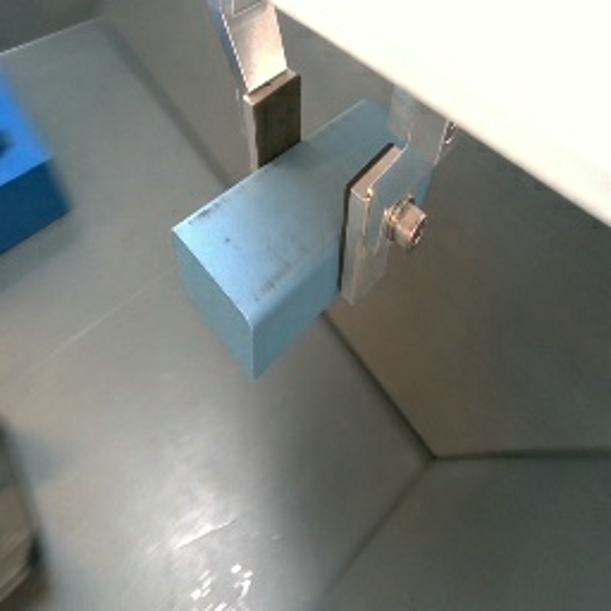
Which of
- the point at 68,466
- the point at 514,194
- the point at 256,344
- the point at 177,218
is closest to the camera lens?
the point at 256,344

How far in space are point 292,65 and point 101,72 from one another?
0.980 ft

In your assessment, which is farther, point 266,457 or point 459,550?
point 266,457

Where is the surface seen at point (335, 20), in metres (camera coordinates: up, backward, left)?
(0.046, -0.080, -0.008)

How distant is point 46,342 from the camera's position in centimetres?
31.9

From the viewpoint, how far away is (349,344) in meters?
0.331

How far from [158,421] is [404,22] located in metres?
0.283

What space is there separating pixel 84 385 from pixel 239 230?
0.825 ft

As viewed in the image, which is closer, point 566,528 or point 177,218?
point 566,528

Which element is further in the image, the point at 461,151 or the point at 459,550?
the point at 461,151

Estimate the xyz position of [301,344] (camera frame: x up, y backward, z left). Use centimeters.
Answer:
(-2.6, -33.0, -0.3)

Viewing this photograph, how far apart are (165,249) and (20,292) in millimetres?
132

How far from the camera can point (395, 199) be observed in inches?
4.38

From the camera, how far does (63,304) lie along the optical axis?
1.104 ft

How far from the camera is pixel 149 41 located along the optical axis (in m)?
0.481

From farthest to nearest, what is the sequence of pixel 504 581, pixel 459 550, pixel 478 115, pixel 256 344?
pixel 459 550
pixel 504 581
pixel 256 344
pixel 478 115

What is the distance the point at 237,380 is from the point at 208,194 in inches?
6.75

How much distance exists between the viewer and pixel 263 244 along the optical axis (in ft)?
0.383

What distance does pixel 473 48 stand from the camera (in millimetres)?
64

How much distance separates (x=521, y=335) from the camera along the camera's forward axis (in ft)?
0.816

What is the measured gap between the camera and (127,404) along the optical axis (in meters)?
0.300

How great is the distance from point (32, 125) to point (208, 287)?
1.516 ft

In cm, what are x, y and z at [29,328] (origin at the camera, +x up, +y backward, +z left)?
(-1.5, -32.5, 23.6)
